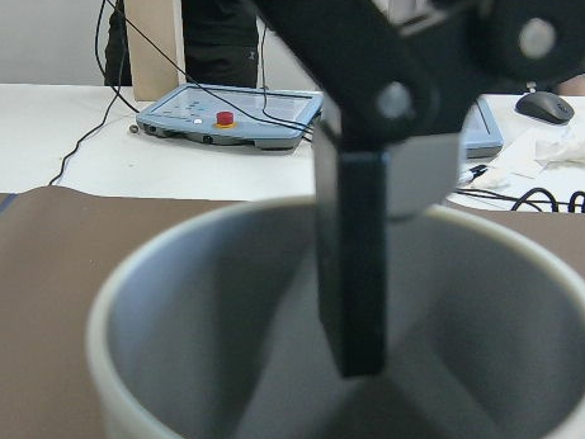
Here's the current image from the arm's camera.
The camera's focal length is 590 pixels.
closer: the surface at 163,176 or the surface at 355,322 = The surface at 355,322.
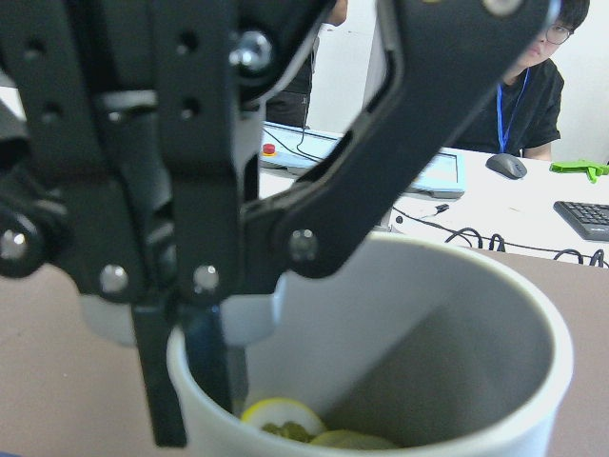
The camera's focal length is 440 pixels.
closer: the surface at 544,185 or the surface at 122,132 = The surface at 122,132.
